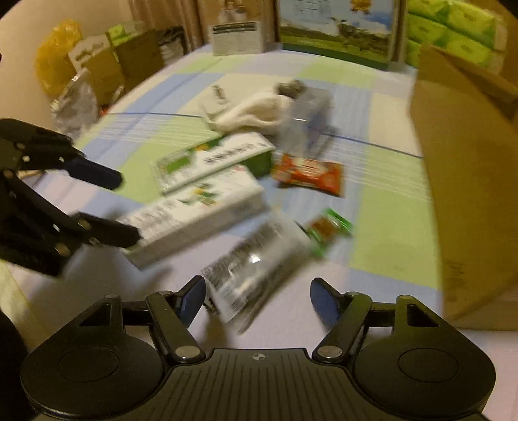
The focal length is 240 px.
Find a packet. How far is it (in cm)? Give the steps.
Pixel: (324, 176)
Edge pixels: (275, 164), (341, 180)
Size in the image = sqrt((341 - 275)^2 + (180 - 164)^2) = 68 px
Actual size: about 6.5 cm
Depth = focal length * actual size / size in the image = 240 * 6.5 / 68 = 22.9 cm
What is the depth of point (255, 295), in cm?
15.2
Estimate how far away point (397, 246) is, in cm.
18.1
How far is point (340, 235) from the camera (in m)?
0.192
